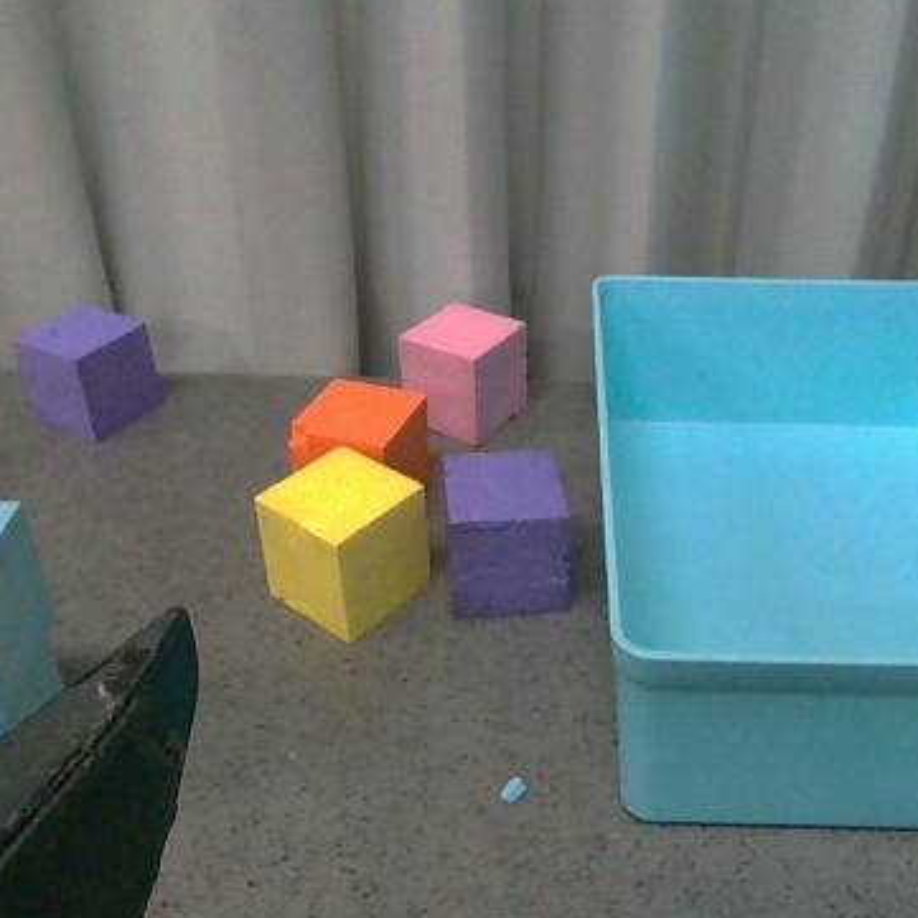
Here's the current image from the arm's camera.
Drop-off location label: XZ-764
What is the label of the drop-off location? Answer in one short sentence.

The drop-off location label is XZ-764.

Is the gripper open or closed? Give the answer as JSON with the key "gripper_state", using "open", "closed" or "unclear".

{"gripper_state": "unclear"}

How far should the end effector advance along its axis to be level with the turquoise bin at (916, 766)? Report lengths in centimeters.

Roughly 17.9 cm.

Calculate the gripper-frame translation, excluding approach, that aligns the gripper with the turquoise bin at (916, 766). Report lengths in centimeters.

14.1 cm right; 23.0 cm down.

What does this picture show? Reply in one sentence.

Several colourful cubes sit on a speckled grey surface beside an open turquoise bin, with a pale curtain behind them and a dark gripper finger at the lower left.

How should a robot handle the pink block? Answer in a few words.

Grip opposite sides gently.

